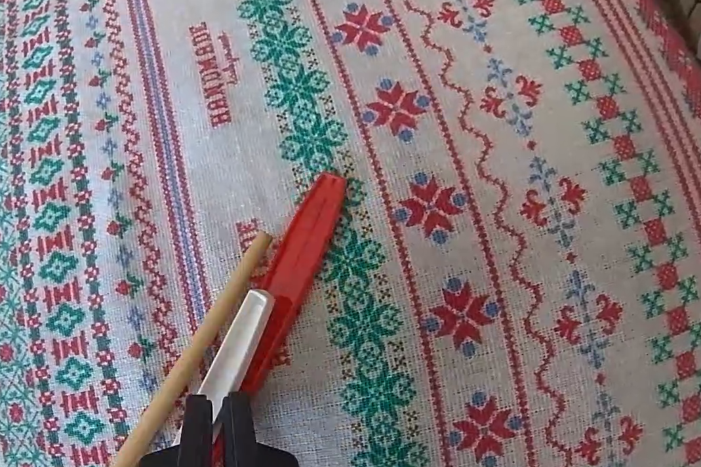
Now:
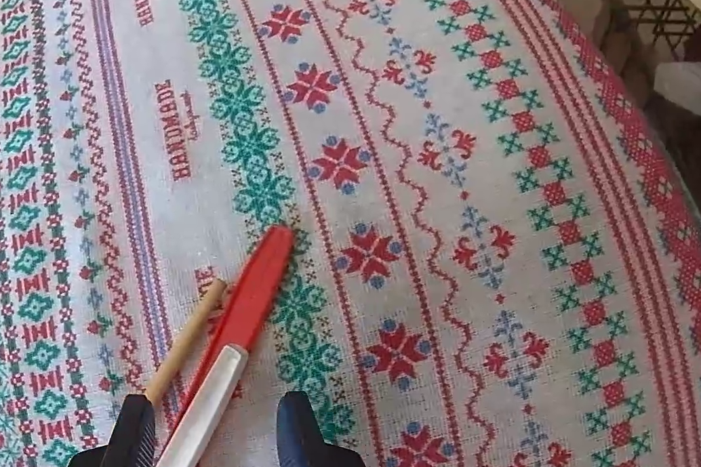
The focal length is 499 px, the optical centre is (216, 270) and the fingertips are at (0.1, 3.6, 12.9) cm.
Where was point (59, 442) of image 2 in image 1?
[83, 415]
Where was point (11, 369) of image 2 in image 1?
[31, 335]
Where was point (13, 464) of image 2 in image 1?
[33, 439]
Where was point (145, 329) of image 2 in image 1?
[180, 289]
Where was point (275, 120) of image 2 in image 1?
[323, 62]
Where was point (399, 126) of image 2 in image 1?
[458, 70]
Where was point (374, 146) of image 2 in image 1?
[433, 91]
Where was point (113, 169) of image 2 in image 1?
[144, 117]
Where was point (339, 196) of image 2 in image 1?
[397, 143]
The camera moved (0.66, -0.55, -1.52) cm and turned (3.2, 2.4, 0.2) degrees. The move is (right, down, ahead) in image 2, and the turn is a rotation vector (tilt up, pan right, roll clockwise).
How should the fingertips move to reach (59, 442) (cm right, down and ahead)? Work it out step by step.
Match in image 1: (83, 415)
Lens distortion: too large to triangulate
Estimated depth ≈ 16.4 cm
Right of the camera ≈ -5.6 cm
Down from the camera ≈ 6.1 cm
Offset = (right, down, depth) − fingertips = (-5.6, 6.1, 16.4) − (0.1, 3.6, 12.9) = (-5.7, 2.5, 3.5) cm
Would closing now pinch that exact spot? no
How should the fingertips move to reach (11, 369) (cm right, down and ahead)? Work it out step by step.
Match in image 1: (31, 335)
Lens distortion: too large to triangulate
Estimated depth ≈ 17.6 cm
Right of the camera ≈ -7.8 cm
Down from the camera ≈ 3.7 cm
Offset = (right, down, depth) − fingertips = (-7.8, 3.7, 17.6) − (0.1, 3.6, 12.9) = (-7.9, 0.1, 4.7) cm
Would closing now pinch that exact spot? no
